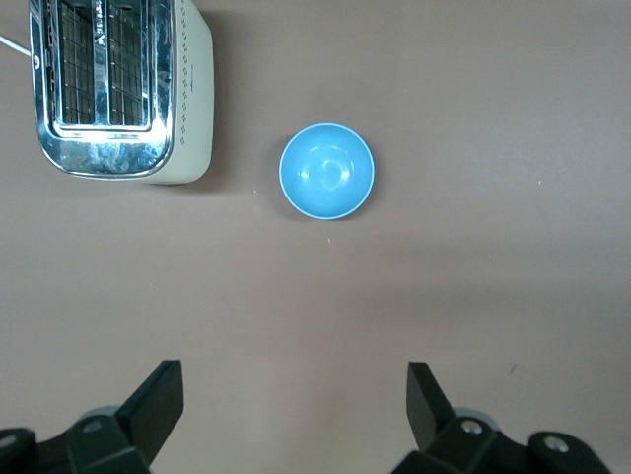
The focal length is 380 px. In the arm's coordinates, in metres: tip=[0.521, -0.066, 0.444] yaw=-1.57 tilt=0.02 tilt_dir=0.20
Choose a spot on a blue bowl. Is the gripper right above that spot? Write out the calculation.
Blue bowl: pixel (327, 165)
Where the gripper would land: (313, 262)
Gap right in the image ≈ 0.024 m
Gap up in the image ≈ 0.147 m
Image right, in the arm's axes = (cos(yaw), sin(yaw)) = (cos(-1.57), sin(-1.57)) = (0.001, -1.000)
Image up, in the arm's axes = (-sin(yaw), cos(yaw)) = (1.000, 0.001)
Move = gap right · image right + gap up · image up = 0.024 · (0.001, -1.000) + 0.147 · (1.000, 0.001) = (0.147, -0.024) m
New position = tip + move = (0.521, -0.066) + (0.147, -0.024) = (0.668, -0.090) m
Distance to move = √(0.147² + (-0.024)²) = 0.149 m
Lined up (within 0.02 m)? 0.149 ≥ 0.02, so no
